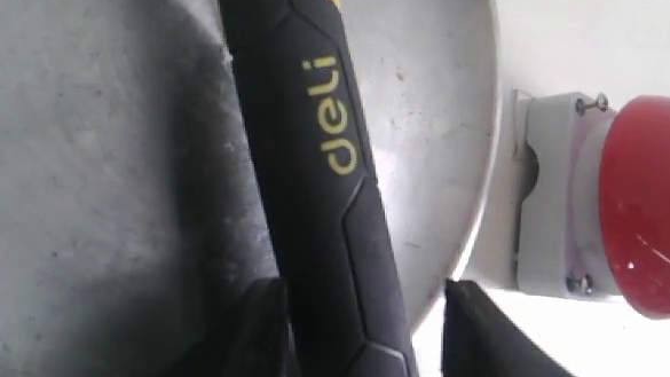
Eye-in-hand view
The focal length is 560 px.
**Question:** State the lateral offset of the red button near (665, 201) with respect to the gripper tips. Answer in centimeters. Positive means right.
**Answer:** 10.6

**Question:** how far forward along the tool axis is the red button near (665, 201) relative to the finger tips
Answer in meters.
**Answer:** 0.085

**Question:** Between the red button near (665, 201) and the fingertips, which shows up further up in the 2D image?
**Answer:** the red button near (665, 201)

